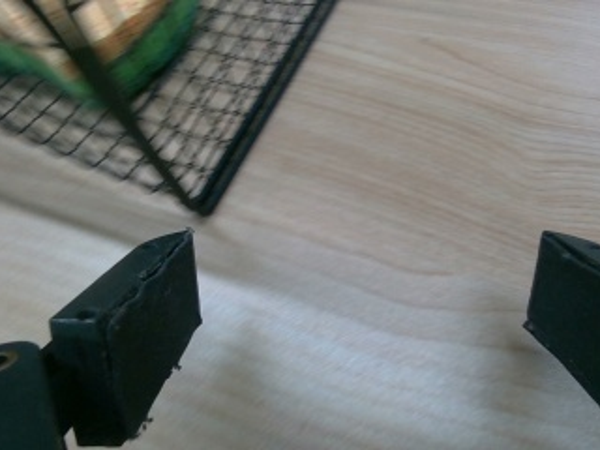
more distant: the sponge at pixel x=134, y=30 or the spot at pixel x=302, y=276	The sponge at pixel x=134, y=30
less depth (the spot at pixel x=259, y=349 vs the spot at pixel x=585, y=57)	The spot at pixel x=259, y=349
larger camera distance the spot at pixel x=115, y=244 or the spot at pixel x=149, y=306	The spot at pixel x=115, y=244
